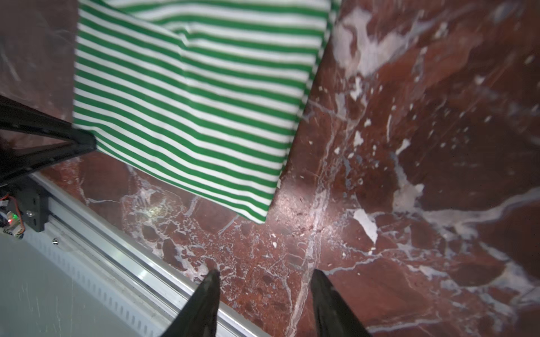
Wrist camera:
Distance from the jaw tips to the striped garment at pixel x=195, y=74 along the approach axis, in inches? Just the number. 4.1
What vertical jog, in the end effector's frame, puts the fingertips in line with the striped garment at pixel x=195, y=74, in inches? 3.3 up
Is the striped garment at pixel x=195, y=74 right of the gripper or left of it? left
